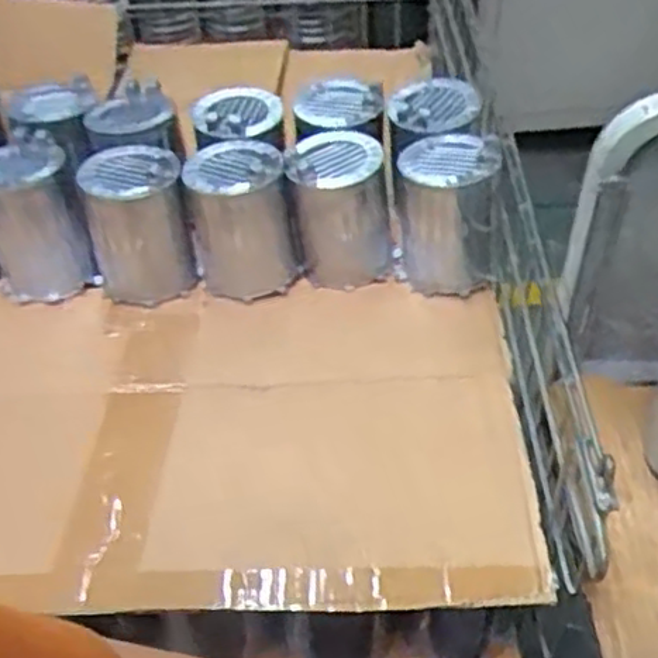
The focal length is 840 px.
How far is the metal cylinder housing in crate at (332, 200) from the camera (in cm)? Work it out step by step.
Opposite edges: (333, 131), (347, 288)
True span: about 14.9 cm
Span in the image = sqrt((347 - 333)^2 + (288 - 131)^2) = 158 px
Distance = focal length * true span / span in the image = 840 * 14.9 / 158 = 79.2 cm
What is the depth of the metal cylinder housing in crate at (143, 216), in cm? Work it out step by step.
Opposite edges: (124, 146), (147, 306)
True span: about 15.2 cm
Span in the image = sqrt((147 - 124)^2 + (306 - 146)^2) = 162 px
Distance = focal length * true span / span in the image = 840 * 15.2 / 162 = 78.8 cm
